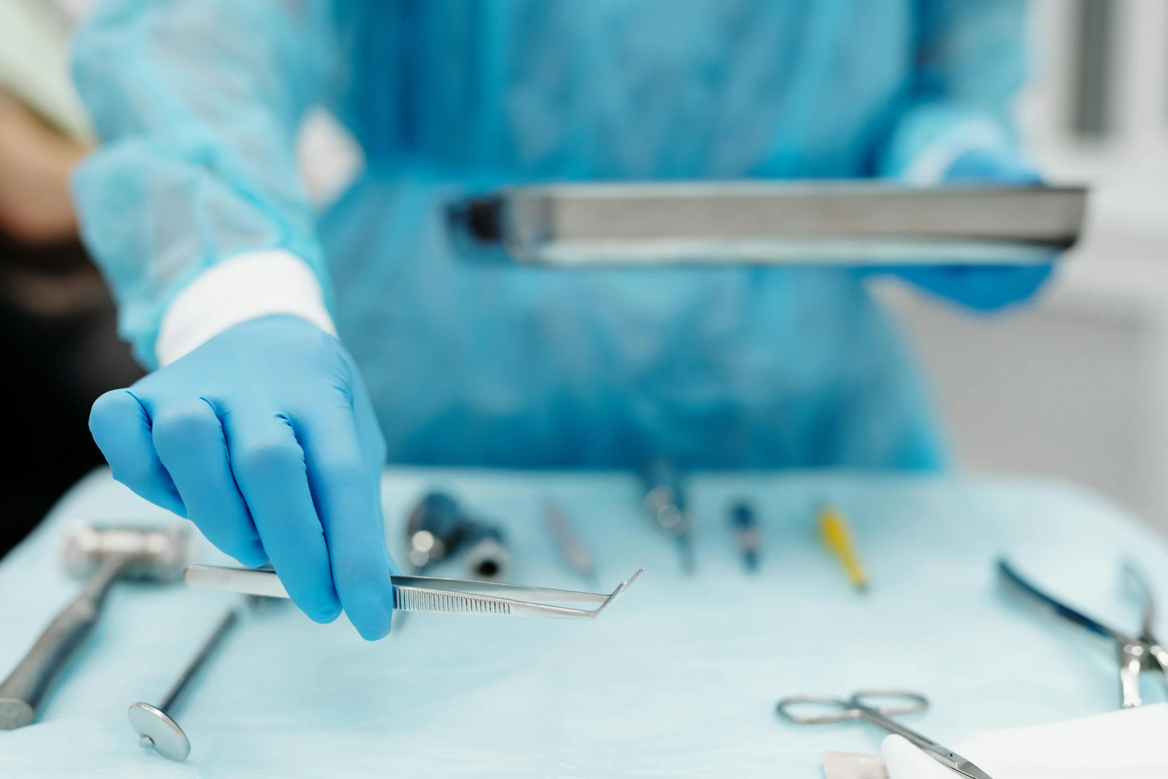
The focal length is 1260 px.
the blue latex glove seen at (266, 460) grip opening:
10.6 cm
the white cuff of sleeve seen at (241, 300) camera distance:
48.3 cm
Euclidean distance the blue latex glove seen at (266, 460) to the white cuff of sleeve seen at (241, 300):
9.5 cm
